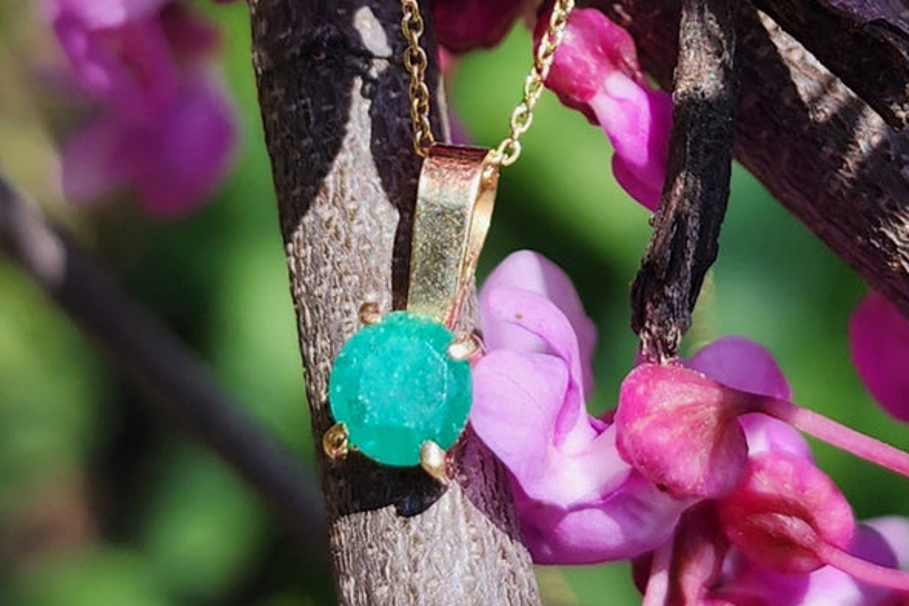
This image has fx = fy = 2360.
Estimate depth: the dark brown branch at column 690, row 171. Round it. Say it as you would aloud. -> nine centimetres
